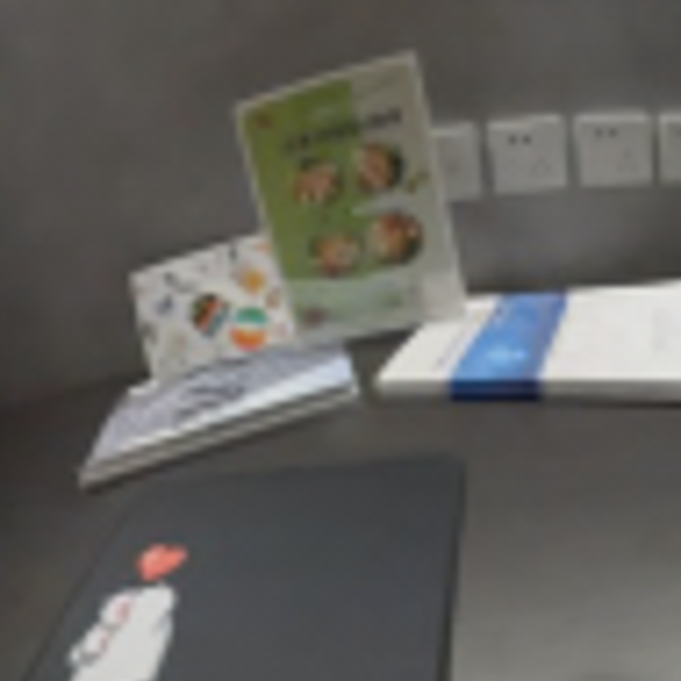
### Which is further into the scene, the dark mat seen at [240, 591] or the booklet seen at [211, 405]?
the booklet

### Which lies at a shorter distance from the camera: point [541, 354] or point [125, 254]?
point [541, 354]

### The upright printed card seen at [347, 189] is how far from the camera? (in centimetres) Round it.
about 69 cm

### Compute the depth of the dark grey tabletop seen at [620, 569] in camera coordinates. (in centimetres) Round it.
about 31 cm

### Between the dark grey tabletop seen at [620, 569] and the smaller leaflet seen at [218, 297], how far is it? (in centimetres) Round it.
about 62 cm

### Tell me the distance from the camera to the smaller leaflet seen at [218, 297]. (in centimetres) Round it.
about 81 cm

### Going by depth from the camera, is point [197, 182] the nearer one relative to point [311, 512]? True or false?
false

### Depth estimate for point [569, 168], please. (in centimetres) Round it.
about 70 cm

